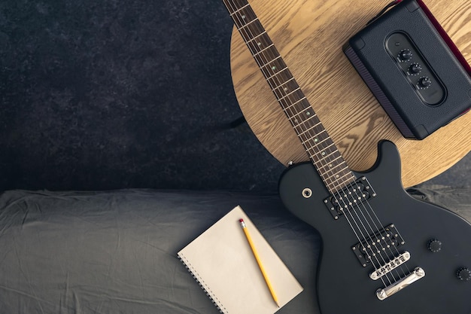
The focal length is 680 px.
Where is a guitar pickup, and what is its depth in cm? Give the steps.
Location: (377, 243)
Edge pixels: (356, 256), (398, 232)
Apparent size = √((398 − 356)² + (256 − 232)²) = 48 px
Actual size ≈ 8.9 cm
Depth = focal length × actual size ÷ apparent size = 680 × 8.9 ÷ 48 = 126.1 cm
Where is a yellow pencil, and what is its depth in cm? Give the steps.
Location: (259, 260)
Edge pixels: (240, 219), (278, 306)
Apparent size = √((278 − 240)² + (306 − 219)²) = 95 px
Actual size ≈ 17.8 cm
Depth = focal length × actual size ÷ apparent size = 680 × 17.8 ÷ 95 = 127.4 cm
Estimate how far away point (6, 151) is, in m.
1.58
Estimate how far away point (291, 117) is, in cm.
123.3
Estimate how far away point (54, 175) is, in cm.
158.8
